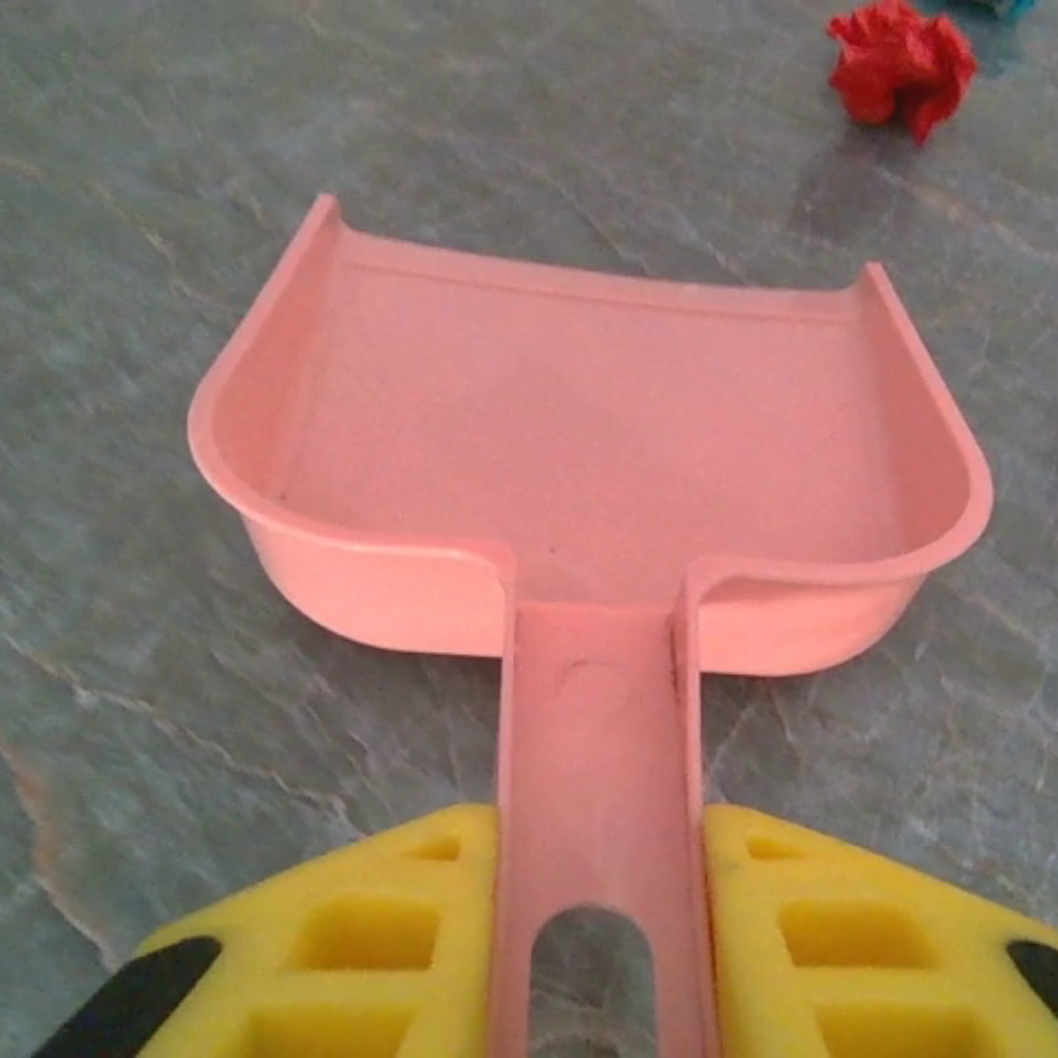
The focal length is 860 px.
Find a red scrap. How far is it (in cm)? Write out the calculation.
Location: (907, 65)
Endpoints: (842, 46), (966, 92)
Span in the image = sqrt((966 - 842)^2 + (92 - 46)^2) = 132 px
Actual span: about 4.2 cm
Depth = focal length * actual span / span in the image = 860 * 4.2 / 132 = 27.4 cm
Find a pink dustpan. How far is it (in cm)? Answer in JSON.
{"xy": [618, 486], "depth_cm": 18.6}
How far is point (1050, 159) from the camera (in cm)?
29.8
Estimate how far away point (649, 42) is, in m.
0.318
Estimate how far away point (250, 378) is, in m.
0.155
